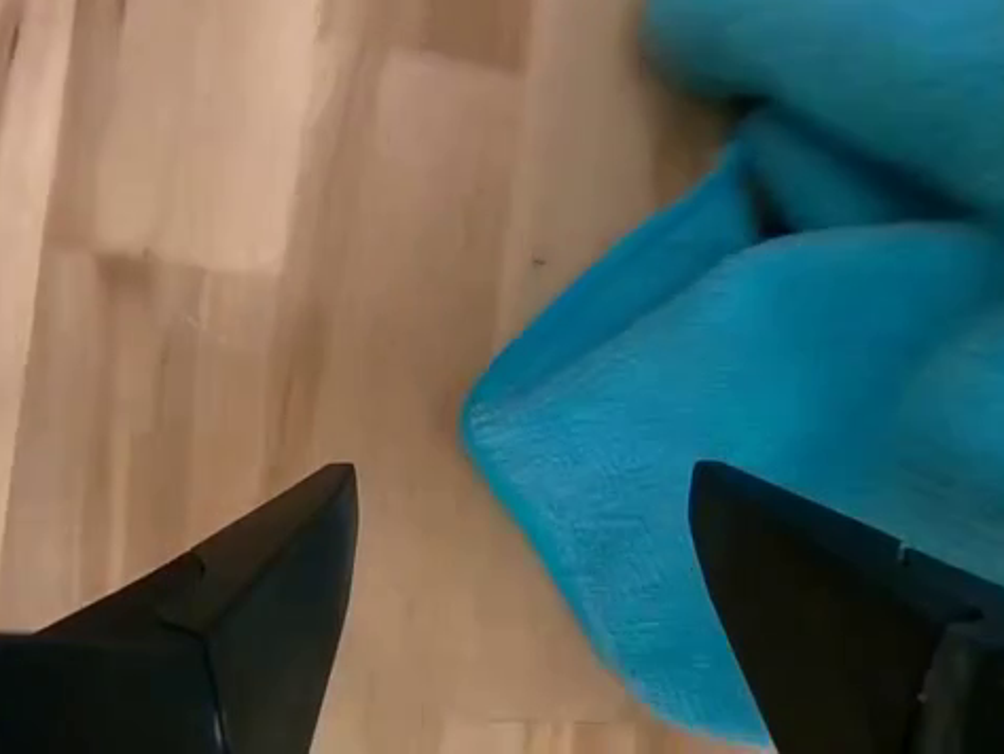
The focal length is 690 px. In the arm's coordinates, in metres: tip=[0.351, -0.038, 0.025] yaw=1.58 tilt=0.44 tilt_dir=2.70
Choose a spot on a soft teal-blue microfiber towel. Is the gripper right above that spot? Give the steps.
Soft teal-blue microfiber towel: pixel (882, 354)
Spot straight below the gripper: (488, 467)
Offset right in the image: about 0.075 m
Offset up in the image: about 0.023 m
Image right, in the arm's axes = (cos(yaw), sin(yaw)) = (cos(1.58), sin(1.58)) = (-0.009, 1.000)
Image up, in the arm's axes = (-sin(yaw), cos(yaw)) = (-1.000, -0.009)
Move = offset right * image right + offset up * image up = 0.075 * (-0.009, 1.000) + 0.023 * (-1.000, -0.009) = (-0.024, 0.075) m
Target = tip + move = (0.351, -0.038) + (-0.024, 0.075) = (0.327, 0.037) m
Length of the move = sqrt((-0.024)^2 + 0.075^2) = 0.079 m
Lined up (within 0.02 m)? 0.079 >= 0.02, so no
